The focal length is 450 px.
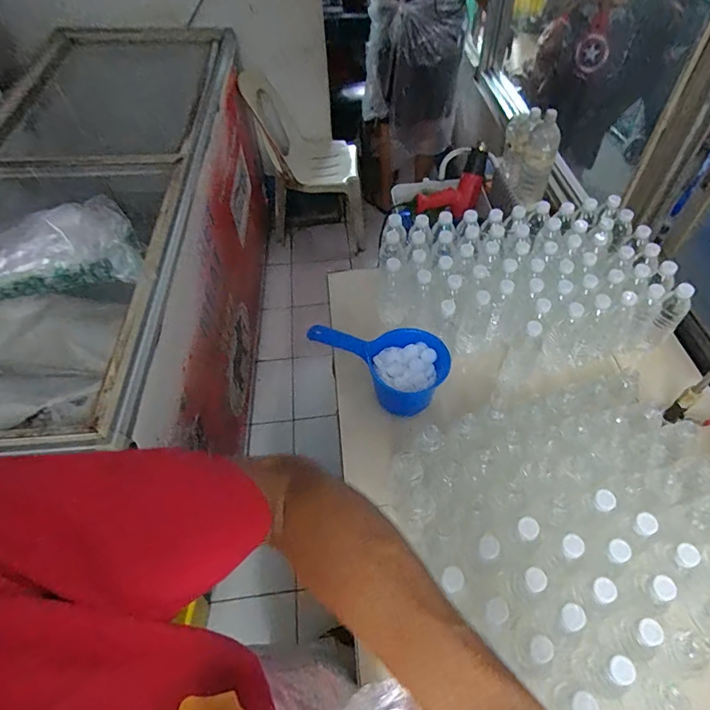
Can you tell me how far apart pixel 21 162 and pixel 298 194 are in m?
1.192

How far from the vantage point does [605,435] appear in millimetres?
670

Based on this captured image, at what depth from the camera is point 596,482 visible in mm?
637

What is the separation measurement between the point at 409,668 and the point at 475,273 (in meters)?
0.743

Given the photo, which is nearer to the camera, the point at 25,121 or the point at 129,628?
the point at 129,628

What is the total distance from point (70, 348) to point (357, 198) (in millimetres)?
1469

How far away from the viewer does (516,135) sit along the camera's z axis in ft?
4.869

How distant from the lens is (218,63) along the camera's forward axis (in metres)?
1.776

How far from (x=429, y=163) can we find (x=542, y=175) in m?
1.034

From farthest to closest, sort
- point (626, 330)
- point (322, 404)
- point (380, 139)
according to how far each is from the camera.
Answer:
point (380, 139)
point (322, 404)
point (626, 330)

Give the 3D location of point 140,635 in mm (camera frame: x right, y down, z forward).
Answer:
(-116, 153, 253)

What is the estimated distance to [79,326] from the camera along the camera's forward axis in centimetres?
126.0

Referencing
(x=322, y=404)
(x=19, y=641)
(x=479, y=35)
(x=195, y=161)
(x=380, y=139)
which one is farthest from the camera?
(x=380, y=139)

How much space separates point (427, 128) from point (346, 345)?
179.5cm

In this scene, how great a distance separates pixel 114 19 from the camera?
179.6cm

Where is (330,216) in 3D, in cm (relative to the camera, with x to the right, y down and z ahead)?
(-12.1, -74.5, 245.2)

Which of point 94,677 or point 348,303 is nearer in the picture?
point 94,677

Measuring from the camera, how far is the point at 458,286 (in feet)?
2.916

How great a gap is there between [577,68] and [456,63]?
1.715 feet

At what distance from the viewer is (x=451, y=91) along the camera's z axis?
2099 millimetres

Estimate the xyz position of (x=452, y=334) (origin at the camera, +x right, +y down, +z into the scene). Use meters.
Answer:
(0.206, -0.043, 0.924)

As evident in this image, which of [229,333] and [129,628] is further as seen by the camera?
[229,333]

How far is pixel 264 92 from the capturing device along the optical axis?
211.8 centimetres
